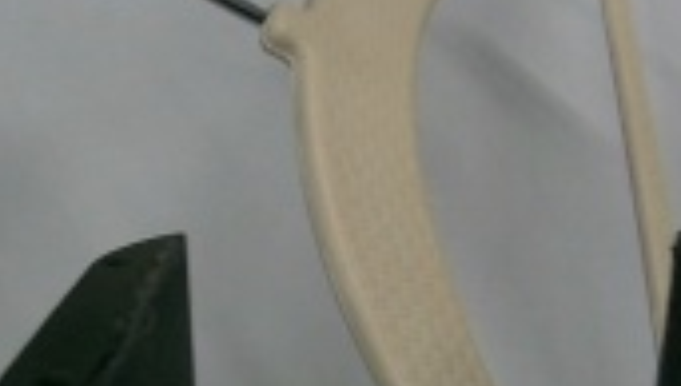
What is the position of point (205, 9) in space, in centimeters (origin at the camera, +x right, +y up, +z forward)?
(-3.5, 4.8, 23.0)

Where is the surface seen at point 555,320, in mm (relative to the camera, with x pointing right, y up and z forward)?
(43, -26, 172)

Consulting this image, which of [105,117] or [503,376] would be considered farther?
[105,117]

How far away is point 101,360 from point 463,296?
0.113 metres

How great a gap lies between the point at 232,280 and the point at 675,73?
125 mm

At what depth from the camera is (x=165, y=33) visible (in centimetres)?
22.4

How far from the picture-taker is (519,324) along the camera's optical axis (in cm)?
17.1

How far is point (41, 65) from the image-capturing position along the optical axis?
215 millimetres

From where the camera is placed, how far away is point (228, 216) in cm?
18.7

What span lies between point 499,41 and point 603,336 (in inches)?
3.51

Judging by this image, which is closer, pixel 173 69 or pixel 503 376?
pixel 503 376

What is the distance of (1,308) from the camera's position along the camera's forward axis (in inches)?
6.73

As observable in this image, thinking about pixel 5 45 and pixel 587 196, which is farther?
pixel 5 45

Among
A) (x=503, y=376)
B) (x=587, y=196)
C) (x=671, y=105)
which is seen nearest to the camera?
(x=503, y=376)

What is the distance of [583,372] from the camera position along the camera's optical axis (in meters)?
0.165

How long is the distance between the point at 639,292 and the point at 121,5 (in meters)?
0.148

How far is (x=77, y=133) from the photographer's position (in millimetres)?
201

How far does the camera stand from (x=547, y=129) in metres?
0.207

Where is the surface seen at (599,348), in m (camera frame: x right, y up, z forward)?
(0.051, -0.031, 0.168)

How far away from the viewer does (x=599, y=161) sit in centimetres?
20.1

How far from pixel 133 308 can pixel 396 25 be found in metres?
0.070

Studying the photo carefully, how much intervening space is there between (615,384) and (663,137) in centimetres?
7.0

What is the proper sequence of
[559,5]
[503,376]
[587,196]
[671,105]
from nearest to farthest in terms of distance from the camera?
[503,376], [587,196], [671,105], [559,5]
